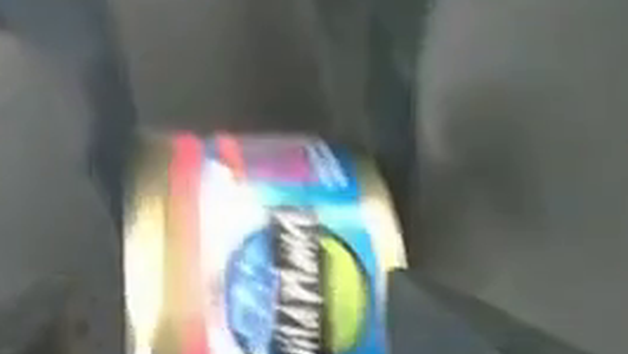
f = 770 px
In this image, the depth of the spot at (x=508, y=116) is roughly 246 millimeters.
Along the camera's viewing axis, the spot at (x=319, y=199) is 144 millimeters out.
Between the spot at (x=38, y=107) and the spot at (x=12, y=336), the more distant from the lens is the spot at (x=38, y=107).
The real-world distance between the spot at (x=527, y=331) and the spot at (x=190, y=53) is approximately 202 millimeters.
